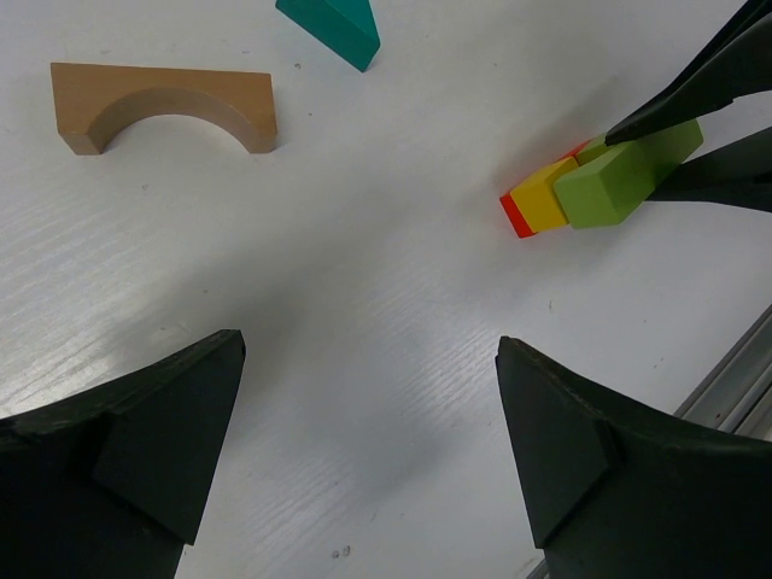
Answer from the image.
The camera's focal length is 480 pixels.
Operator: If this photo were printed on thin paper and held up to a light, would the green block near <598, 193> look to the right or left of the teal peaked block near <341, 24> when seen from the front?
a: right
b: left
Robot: a
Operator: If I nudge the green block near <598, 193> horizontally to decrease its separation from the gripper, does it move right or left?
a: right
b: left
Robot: b
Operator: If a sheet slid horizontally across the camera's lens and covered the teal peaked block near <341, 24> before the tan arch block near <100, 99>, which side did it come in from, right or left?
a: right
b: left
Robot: a
